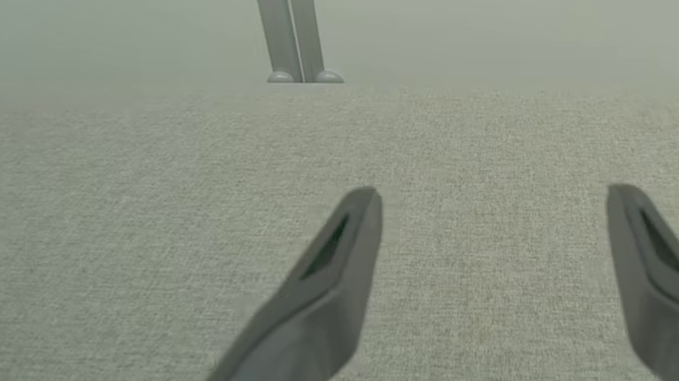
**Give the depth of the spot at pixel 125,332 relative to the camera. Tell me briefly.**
Looks like 26.3 centimeters.

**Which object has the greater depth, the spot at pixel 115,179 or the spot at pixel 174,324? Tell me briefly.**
That's the spot at pixel 115,179.

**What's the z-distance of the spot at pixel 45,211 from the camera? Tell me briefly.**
About 34.6 centimeters from the camera.

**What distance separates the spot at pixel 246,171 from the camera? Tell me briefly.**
I'd say 35.4 centimeters.

